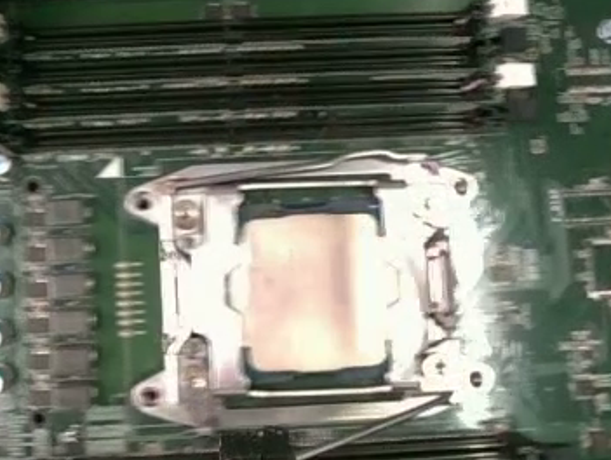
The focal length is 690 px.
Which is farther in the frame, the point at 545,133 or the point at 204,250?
the point at 545,133

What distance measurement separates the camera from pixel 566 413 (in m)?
0.215

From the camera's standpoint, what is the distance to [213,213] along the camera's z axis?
195 millimetres

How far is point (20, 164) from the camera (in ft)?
0.632

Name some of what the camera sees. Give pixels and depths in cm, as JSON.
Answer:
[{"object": "cpu cover", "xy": [201, 291], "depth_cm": 19.3}]

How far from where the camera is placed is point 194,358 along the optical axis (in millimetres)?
194

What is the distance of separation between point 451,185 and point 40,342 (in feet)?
0.420

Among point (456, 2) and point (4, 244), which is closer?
point (4, 244)

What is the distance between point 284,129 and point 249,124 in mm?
10

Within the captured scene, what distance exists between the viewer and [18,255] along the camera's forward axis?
191 millimetres

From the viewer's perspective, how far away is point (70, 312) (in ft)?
0.612

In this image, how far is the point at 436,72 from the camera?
211 mm

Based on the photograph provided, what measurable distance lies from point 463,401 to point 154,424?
0.292 ft

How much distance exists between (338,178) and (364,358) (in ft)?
0.168

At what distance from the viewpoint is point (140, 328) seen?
0.195 metres

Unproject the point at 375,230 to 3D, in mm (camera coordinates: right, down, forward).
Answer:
(19, 0, 201)

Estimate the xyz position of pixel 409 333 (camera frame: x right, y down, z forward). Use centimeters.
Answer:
(2.9, 2.9, 20.2)
